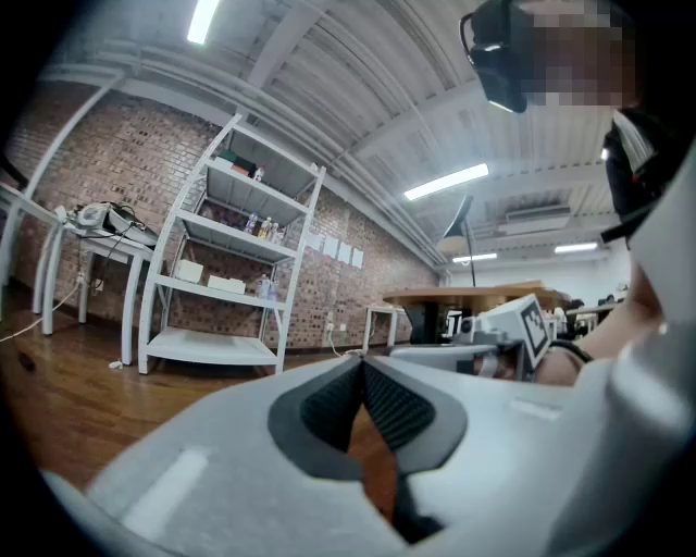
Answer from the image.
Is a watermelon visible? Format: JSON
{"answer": false}

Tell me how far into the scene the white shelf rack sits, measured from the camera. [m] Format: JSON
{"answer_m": 1.38}

